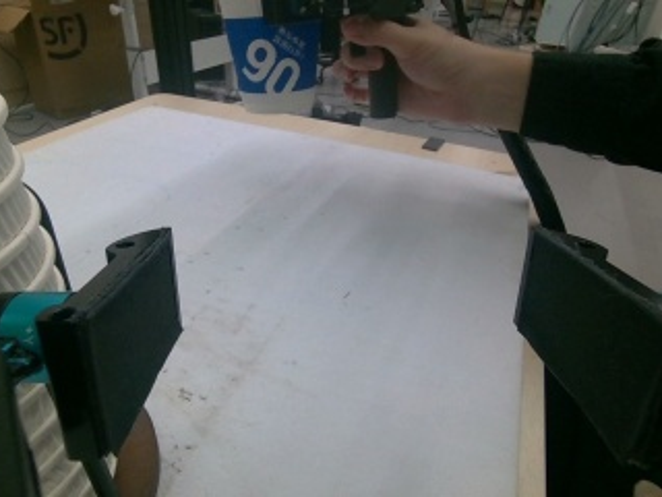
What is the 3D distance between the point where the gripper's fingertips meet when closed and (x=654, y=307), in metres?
0.063

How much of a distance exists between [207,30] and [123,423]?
10.249 ft

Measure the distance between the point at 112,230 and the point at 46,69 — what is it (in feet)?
7.884

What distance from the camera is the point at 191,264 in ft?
1.063

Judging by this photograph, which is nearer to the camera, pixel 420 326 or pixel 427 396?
pixel 427 396

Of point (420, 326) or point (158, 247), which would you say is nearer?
point (158, 247)

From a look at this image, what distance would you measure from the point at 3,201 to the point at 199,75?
3.040 metres

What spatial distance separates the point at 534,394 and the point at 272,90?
26.4cm

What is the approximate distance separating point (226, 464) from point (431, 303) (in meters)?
0.167

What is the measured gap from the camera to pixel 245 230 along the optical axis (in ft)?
1.200

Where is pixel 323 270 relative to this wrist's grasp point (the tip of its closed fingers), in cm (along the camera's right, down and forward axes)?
(-1.0, 0.9, 21.6)

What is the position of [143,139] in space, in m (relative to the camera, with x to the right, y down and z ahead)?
(-0.224, -0.130, 0.524)

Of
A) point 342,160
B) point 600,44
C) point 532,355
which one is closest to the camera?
point 532,355

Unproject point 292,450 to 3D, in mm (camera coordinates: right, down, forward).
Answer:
(-18, 95, 211)

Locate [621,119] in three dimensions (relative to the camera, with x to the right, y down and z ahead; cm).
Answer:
(20.9, -9.3, 33.2)

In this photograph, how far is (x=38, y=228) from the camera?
0.132 m

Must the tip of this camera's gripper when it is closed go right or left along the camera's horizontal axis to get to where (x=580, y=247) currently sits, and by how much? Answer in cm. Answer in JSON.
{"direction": "right", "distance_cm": 4.5}

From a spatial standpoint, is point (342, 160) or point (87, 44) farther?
point (87, 44)

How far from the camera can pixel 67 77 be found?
2269mm

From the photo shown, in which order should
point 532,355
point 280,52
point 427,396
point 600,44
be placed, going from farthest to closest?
1. point 600,44
2. point 280,52
3. point 532,355
4. point 427,396

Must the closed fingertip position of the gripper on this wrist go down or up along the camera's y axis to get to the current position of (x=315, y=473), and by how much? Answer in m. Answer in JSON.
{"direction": "down", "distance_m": 0.094}

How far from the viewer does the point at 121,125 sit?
56.1cm

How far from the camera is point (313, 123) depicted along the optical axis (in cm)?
60.8

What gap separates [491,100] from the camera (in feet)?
1.155

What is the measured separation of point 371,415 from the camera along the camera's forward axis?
0.230 meters

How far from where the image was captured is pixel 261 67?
0.321 meters

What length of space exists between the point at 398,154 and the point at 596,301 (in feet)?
1.519
